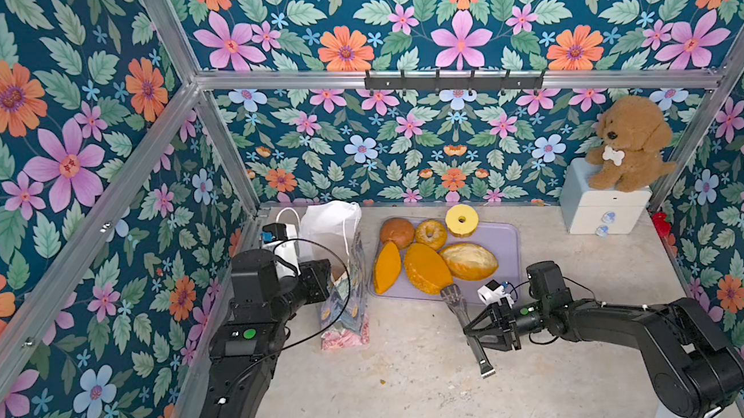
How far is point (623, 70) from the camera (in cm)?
94.9
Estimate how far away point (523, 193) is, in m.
1.238
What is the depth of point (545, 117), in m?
1.054
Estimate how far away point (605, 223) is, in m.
1.105
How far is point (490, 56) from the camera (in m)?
0.930
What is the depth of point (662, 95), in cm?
100.1
